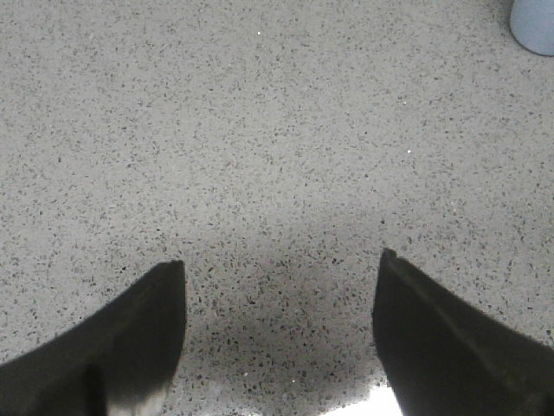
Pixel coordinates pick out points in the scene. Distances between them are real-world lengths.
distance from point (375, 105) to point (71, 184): 9 inches
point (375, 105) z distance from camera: 12 inches
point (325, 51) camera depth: 13 inches
